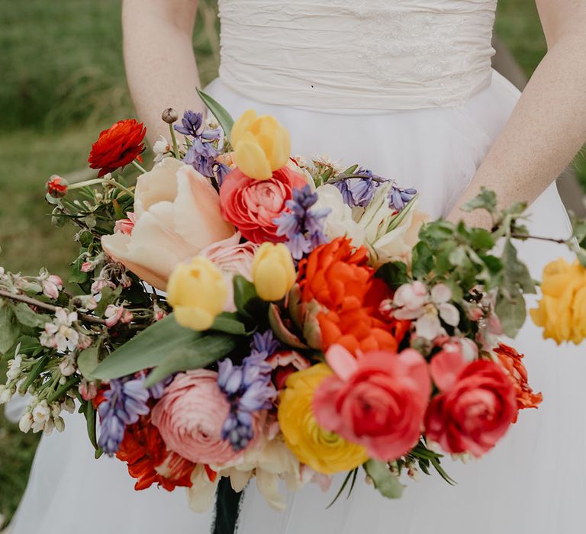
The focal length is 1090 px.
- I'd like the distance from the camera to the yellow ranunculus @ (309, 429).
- Depth: 0.727 m.
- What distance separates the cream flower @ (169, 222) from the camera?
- Looks like 0.799 m.
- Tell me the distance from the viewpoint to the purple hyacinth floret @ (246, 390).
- 0.735 m from the camera.
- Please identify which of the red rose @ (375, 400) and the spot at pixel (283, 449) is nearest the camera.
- The red rose @ (375, 400) is closest.
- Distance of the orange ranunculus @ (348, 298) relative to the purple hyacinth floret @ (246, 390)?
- 0.092 m or so.
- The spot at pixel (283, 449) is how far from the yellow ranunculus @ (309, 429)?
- I'd say 0.060 m.
